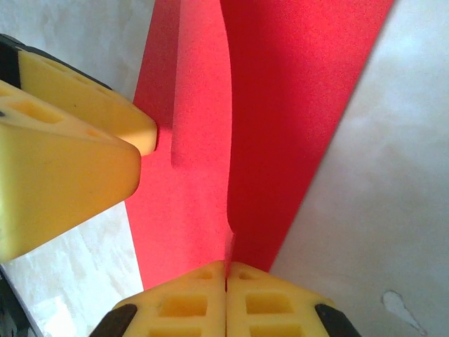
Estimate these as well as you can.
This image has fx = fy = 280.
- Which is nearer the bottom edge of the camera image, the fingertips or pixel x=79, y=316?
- Pixel x=79, y=316.
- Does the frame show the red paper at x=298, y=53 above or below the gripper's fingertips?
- Above.
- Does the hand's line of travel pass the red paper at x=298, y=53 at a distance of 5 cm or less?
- No.
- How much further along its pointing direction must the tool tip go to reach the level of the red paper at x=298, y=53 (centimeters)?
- Roughly 1.9 cm.
